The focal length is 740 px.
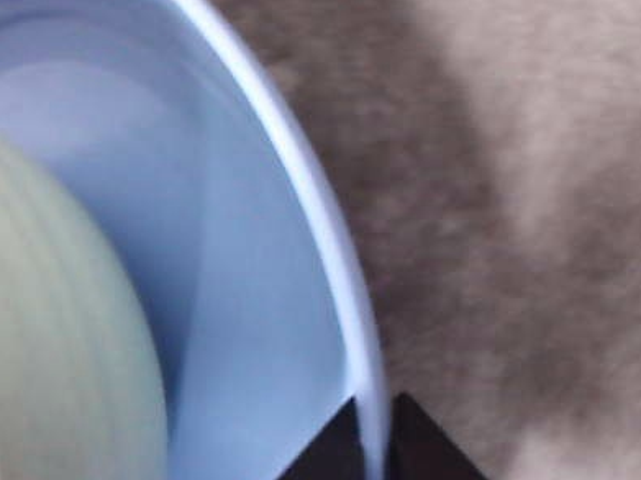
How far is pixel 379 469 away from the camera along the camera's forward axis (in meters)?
0.10

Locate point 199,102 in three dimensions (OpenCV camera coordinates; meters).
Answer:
(-0.022, -0.025, 0.135)

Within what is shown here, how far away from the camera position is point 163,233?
0.474 feet

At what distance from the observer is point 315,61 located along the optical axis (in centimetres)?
13.6

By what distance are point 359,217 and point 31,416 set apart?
0.207ft

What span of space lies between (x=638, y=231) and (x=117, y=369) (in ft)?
0.27

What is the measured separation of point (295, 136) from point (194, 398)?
0.06 metres

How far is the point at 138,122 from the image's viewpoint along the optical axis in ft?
0.47

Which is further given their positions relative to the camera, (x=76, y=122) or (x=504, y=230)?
(x=76, y=122)

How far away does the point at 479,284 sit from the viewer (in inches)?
4.85

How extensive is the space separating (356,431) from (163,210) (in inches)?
2.39

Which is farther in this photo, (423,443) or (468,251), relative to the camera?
(468,251)

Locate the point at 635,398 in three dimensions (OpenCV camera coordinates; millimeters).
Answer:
(49, 25, 111)

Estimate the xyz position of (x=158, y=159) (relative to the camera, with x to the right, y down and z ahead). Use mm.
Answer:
(-31, -15, 143)

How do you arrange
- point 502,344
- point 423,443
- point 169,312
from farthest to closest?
point 169,312 > point 502,344 > point 423,443

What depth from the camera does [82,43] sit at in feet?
0.48

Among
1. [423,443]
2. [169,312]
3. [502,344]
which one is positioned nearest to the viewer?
[423,443]

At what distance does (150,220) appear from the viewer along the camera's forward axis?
0.15 m

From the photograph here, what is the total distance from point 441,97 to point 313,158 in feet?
0.09

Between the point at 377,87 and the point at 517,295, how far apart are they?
0.04 metres

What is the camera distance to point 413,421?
0.11m

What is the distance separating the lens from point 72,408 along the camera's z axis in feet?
0.34
